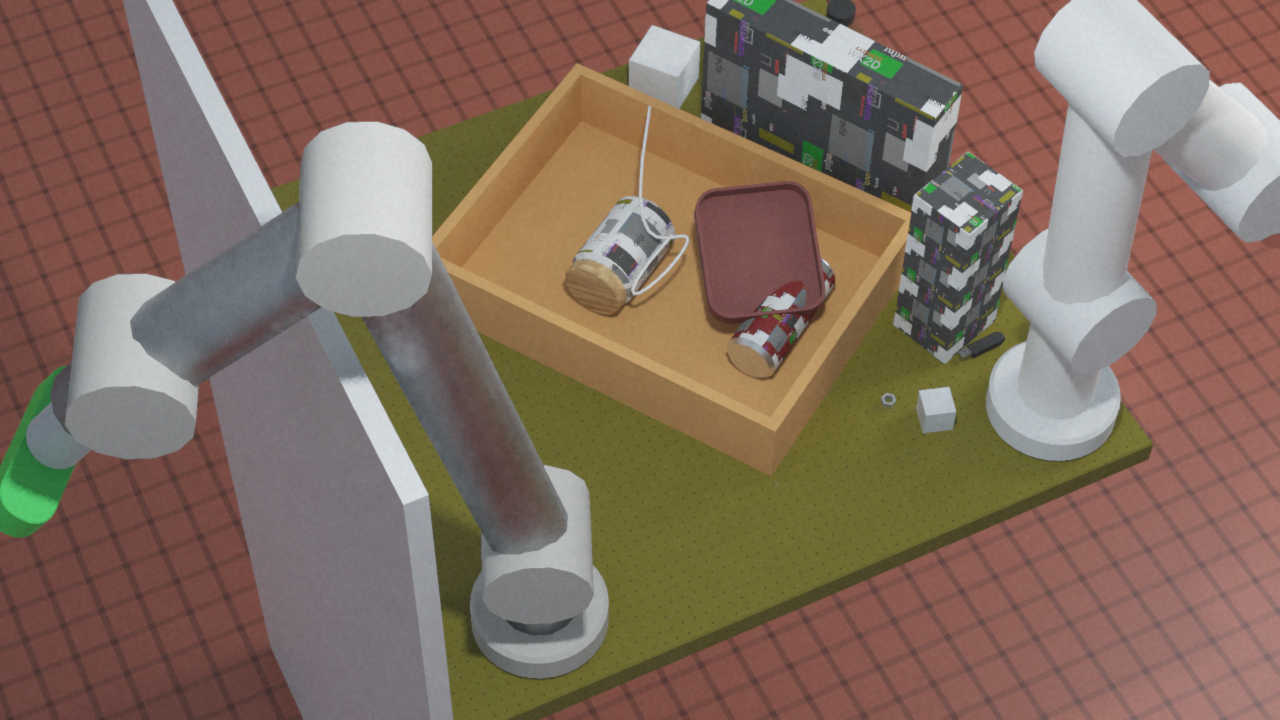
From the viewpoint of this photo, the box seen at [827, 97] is 2.37 m away.
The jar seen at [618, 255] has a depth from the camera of 2.35 m.
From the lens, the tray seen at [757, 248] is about 2.36 m away.
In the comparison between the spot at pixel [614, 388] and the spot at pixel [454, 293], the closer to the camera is the spot at pixel [454, 293].
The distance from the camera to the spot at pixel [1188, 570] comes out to 3.28 m.
